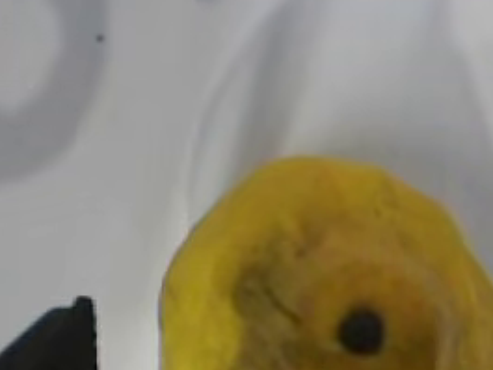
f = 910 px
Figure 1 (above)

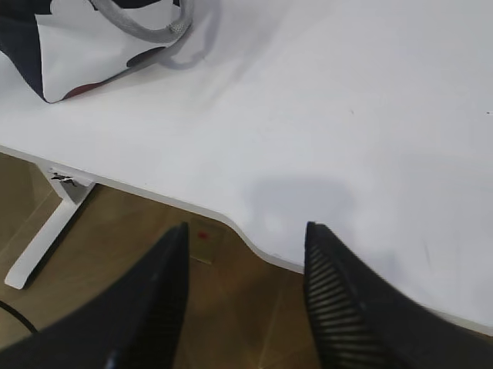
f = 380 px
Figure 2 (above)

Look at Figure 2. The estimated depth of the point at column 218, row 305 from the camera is 1159 millimeters.
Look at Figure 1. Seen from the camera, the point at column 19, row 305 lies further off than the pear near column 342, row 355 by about 84 millimeters.
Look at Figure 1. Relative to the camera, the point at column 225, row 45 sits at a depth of 205 millimeters.
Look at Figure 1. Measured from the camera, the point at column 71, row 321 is 111 millimeters away.
